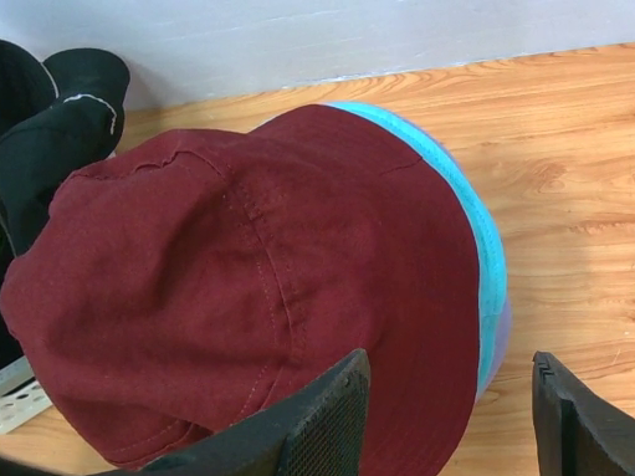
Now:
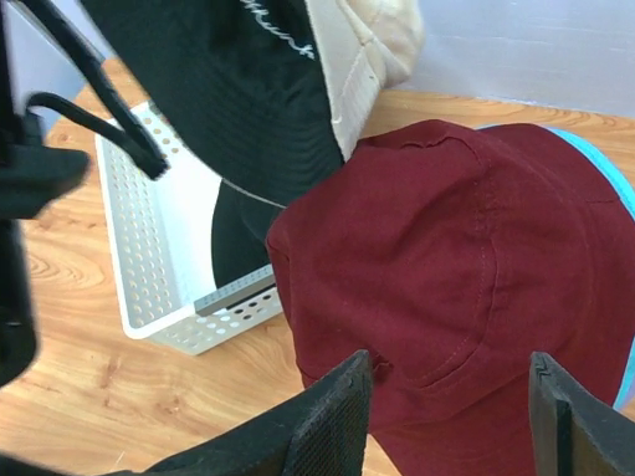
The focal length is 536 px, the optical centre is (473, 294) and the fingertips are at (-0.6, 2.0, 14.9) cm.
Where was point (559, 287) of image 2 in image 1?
[355, 278]
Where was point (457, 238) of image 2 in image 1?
[228, 260]
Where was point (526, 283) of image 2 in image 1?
[318, 286]
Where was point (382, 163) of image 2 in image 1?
[100, 204]
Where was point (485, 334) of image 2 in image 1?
[290, 355]
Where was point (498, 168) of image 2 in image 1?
[245, 171]
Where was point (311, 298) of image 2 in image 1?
[63, 384]
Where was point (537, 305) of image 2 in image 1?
[338, 304]
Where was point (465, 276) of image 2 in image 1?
[247, 300]
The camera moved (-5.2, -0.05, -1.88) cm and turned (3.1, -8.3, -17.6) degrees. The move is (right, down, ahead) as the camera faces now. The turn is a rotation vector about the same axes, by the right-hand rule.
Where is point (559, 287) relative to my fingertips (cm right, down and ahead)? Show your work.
In image 1: (355, 278)
Lens distortion: small
Corrected for the turn = (355, 278) rotated by (-3.1, 8.3, 17.6) degrees = (439, 284)
Parallax in x = 439 - 559 = -120 px
Pixels from centre = 439 - 473 = -34 px
Depth = (focal length * move right - pixels from centre * move ahead) / parallax = (536 * (-5.2) - (-34) * (-1.88)) / (-120) = (-2787.2 - 63.92) / (-120) = -2851.12 / (-120) = 23.8 cm
Right of the camera = (x - centre x) * depth / focal length = (559 - 473) * 23.8 / 536 = 3.8 cm
Down from the camera = (y - centre y) * depth / focal length = (287 - 294) * 23.8 / 536 = -0.3 cm
From the fingertips = (right, down, depth) - fingertips = (3.8, -0.3, 23.8) - (-0.6, 2.0, 14.9) = (4.4, -2.3, 8.9) cm
Would closing now pinch that exact spot? no
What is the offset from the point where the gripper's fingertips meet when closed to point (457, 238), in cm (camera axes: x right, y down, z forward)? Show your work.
In image 1: (228, 260)
Lens distortion: small
Corrected for the turn = (228, 260) rotated by (-3.1, 8.3, 17.6) degrees = (332, 233)
Parallax in x = 332 - 457 = -125 px
Pixels from centre = 332 - 473 = -141 px
Depth = (focal length * move right - pixels from centre * move ahead) / parallax = (536 * (-5.2) - (-141) * (-1.88)) / (-125) = (-2787.2 - 265.08) / (-125) = -3052.28 / (-125) = 24.4 cm
Right of the camera = (x - centre x) * depth / focal length = (457 - 473) * 24.4 / 536 = -0.7 cm
Down from the camera = (y - centre y) * depth / focal length = (238 - 294) * 24.4 / 536 = -2.5 cm
From the fingertips = (right, down, depth) - fingertips = (-0.7, -2.5, 24.4) - (-0.6, 2.0, 14.9) = (-0.1, -4.5, 9.5) cm
Would closing now pinch that exact spot? no
